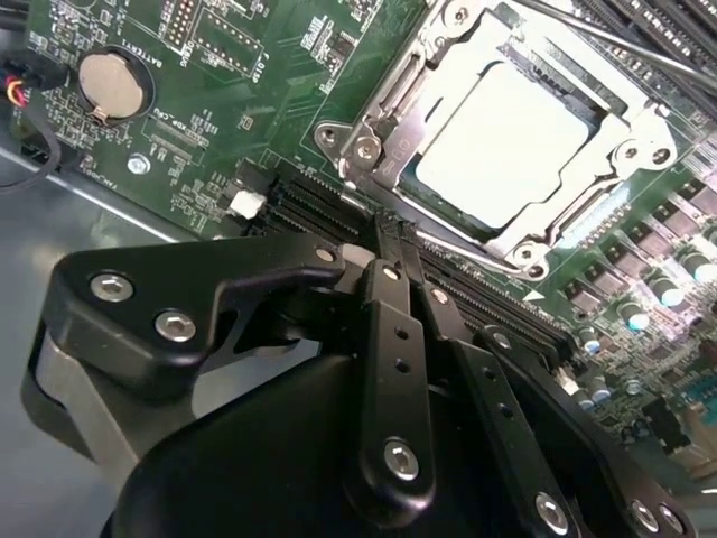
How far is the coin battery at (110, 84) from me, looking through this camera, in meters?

0.14 m

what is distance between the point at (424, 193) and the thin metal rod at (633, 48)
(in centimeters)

7 cm

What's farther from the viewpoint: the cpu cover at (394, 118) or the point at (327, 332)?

the cpu cover at (394, 118)

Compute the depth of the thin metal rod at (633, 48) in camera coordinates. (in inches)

5 in

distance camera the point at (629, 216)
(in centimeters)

16 cm

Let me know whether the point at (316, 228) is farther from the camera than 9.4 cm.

yes

